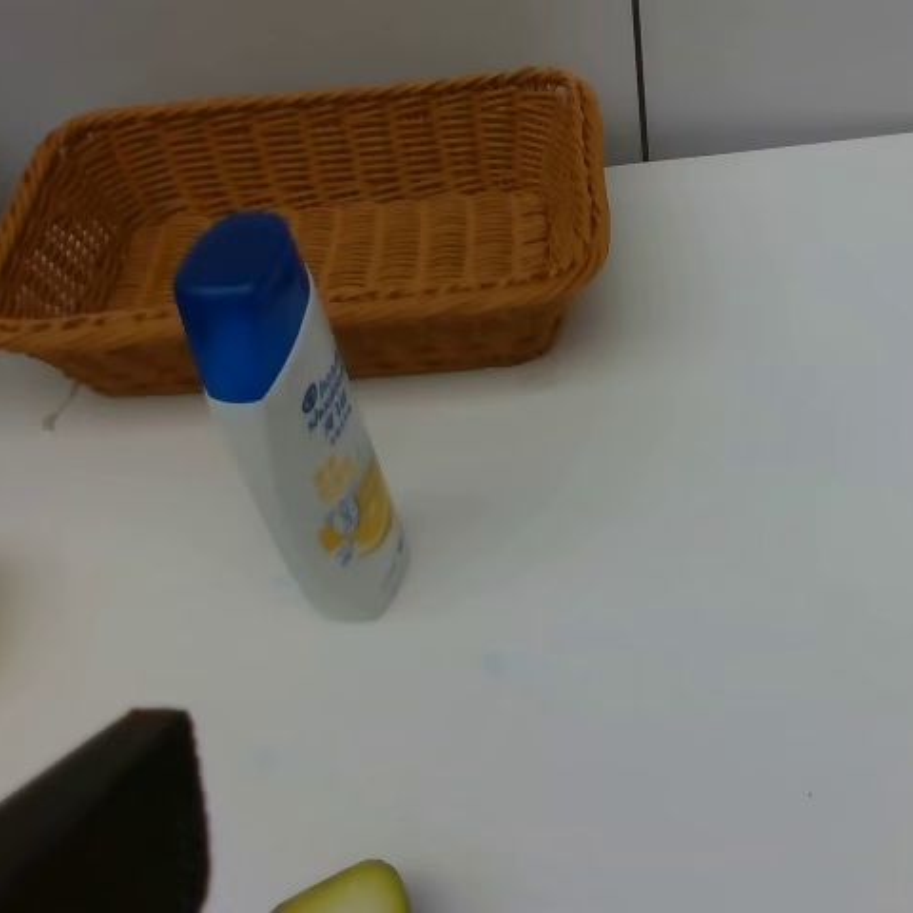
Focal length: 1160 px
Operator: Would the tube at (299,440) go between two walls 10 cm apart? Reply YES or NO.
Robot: YES
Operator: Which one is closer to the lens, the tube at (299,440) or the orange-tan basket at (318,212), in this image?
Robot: The tube
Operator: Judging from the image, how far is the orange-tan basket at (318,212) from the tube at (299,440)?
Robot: 33.2 cm
